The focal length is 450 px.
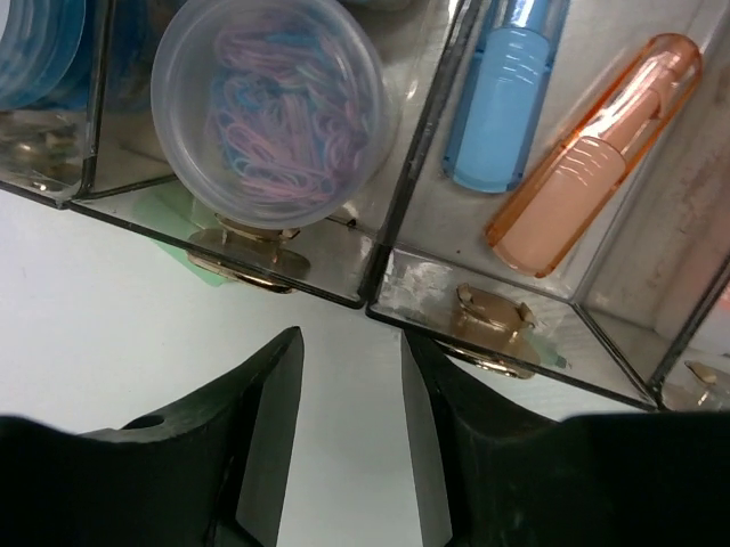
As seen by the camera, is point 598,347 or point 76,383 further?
point 76,383

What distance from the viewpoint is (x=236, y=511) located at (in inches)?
2.97

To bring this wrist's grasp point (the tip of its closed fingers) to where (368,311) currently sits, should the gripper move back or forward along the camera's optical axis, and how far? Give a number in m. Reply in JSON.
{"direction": "back", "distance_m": 0.038}

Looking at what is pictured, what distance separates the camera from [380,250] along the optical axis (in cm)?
11.5

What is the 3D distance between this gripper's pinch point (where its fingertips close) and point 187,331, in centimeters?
8.9

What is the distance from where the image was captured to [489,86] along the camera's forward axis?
5.19 inches

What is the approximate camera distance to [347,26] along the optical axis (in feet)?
0.338

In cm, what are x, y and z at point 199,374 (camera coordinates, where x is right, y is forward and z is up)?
(-7.7, 20.5, -4.5)

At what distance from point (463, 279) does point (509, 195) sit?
34 millimetres

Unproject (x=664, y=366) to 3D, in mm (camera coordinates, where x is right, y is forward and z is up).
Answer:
(75, 112, -23)

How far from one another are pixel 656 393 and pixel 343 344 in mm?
115

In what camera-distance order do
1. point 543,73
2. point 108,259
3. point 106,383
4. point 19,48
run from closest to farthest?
point 19,48 → point 543,73 → point 108,259 → point 106,383

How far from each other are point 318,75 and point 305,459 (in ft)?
0.572

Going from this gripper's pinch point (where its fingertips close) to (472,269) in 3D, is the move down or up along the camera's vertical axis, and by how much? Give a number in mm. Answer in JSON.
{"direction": "up", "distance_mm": 22}

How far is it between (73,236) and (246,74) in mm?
127

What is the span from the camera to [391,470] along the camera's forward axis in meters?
0.212

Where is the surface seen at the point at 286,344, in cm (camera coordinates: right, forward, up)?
(-2.2, 12.2, -1.8)

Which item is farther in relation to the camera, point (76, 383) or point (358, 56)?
point (76, 383)

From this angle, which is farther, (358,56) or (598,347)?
(598,347)

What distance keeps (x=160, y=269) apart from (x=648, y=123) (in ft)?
0.609

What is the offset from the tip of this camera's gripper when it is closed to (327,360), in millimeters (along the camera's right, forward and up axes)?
(-12, 47, -17)

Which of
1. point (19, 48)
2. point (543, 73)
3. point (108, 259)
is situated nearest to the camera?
point (19, 48)

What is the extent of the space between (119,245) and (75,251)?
0.068ft

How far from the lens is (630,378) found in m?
0.119

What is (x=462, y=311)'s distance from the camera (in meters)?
0.135

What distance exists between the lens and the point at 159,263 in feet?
0.619

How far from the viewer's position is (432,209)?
0.165 metres
